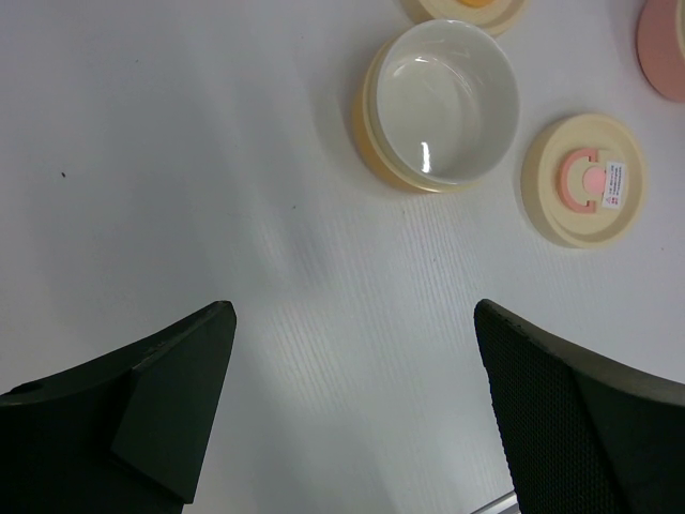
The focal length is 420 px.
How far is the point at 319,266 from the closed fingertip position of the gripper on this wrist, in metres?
0.165

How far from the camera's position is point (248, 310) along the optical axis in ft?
0.987

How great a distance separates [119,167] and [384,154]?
17.6 cm

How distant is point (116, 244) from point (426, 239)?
8.84 inches

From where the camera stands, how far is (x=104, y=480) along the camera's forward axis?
75 mm

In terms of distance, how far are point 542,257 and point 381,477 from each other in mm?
229

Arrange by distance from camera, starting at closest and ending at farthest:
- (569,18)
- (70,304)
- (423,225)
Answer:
(70,304), (423,225), (569,18)

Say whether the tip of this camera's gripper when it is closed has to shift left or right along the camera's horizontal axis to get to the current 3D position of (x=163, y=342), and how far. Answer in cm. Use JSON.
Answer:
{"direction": "left", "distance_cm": 4.7}

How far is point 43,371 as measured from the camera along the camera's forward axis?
269mm

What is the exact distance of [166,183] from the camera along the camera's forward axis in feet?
0.926

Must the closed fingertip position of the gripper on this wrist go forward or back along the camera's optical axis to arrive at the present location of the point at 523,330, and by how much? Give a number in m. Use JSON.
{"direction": "back", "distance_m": 0.038}

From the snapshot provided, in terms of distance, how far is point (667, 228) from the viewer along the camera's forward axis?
0.400 meters

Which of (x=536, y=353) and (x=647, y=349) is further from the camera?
(x=647, y=349)

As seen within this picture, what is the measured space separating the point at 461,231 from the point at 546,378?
257mm

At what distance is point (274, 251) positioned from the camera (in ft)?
0.995

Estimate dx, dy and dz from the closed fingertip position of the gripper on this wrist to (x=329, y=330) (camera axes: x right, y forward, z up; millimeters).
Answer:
(-15, 168, -36)

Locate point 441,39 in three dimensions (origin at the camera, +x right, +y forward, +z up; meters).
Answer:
(0.065, 0.287, 0.151)

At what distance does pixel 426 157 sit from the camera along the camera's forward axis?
1.057 ft

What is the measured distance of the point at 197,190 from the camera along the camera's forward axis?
28.8 cm

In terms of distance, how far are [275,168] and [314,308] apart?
106 mm

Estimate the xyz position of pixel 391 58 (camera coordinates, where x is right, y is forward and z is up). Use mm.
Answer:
(30, 287, 138)

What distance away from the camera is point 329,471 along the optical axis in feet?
1.059

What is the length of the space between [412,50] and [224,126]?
14.3 cm

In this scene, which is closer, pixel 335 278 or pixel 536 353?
pixel 536 353

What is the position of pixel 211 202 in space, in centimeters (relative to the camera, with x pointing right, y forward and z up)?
(-9.5, 29.0, 3.8)

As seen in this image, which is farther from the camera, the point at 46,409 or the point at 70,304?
the point at 70,304

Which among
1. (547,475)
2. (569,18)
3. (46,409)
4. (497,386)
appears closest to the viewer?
(46,409)
